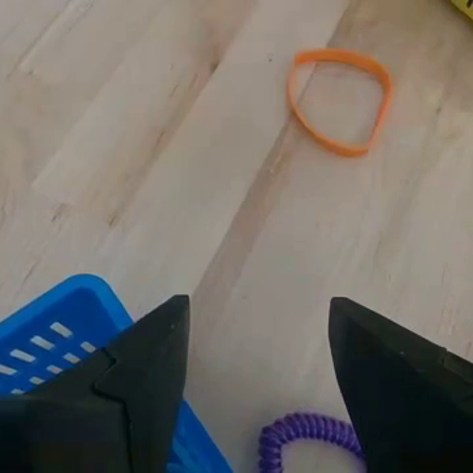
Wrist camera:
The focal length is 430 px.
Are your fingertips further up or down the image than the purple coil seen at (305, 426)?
up
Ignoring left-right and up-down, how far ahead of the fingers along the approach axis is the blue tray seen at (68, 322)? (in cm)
2
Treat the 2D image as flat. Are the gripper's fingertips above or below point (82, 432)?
above
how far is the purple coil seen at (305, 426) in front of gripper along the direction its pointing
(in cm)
4
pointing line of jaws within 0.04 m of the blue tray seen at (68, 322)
no
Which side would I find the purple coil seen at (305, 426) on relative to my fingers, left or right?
right
